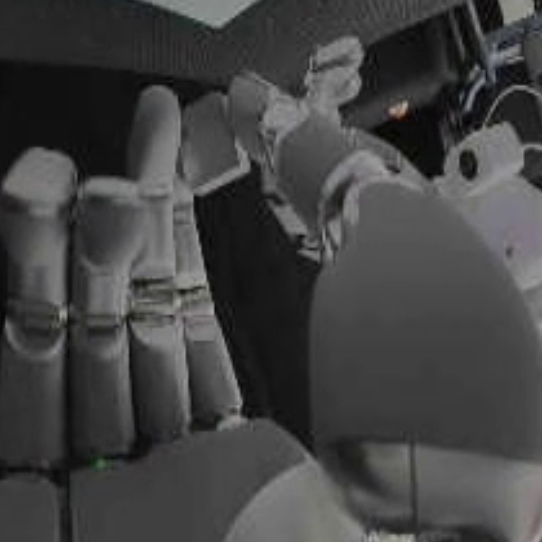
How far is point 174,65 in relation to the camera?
42.1 centimetres

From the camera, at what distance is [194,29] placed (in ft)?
1.15

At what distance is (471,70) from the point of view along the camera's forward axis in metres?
1.08

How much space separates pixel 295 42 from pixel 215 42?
16.1cm

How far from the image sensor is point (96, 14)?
24.6 cm

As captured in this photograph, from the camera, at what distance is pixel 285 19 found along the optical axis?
1.345 feet

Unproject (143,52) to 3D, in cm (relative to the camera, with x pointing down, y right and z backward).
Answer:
(-20.0, -14.6, -34.9)

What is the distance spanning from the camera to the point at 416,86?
1263 millimetres

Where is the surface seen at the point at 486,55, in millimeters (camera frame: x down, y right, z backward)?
(-488, 648, -835)

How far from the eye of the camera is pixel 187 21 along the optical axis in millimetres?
327

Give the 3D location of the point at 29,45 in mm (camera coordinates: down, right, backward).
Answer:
(-156, -213, -233)

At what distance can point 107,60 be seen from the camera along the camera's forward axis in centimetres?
32.4

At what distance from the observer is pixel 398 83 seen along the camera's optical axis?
1.26 metres
